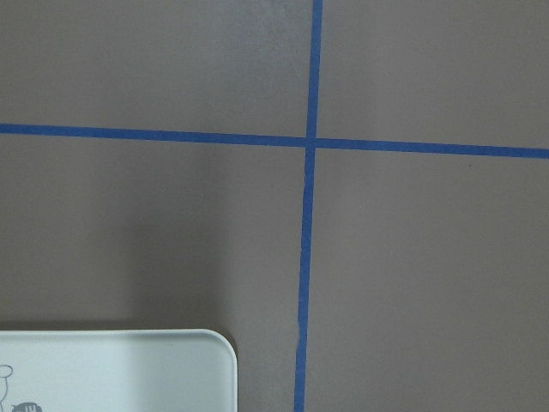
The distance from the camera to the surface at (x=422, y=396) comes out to 40.2 cm.
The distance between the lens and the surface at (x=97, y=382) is 38.8 cm.
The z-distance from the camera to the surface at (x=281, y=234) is 40.0 cm.
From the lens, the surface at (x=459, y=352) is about 40.4 cm away.
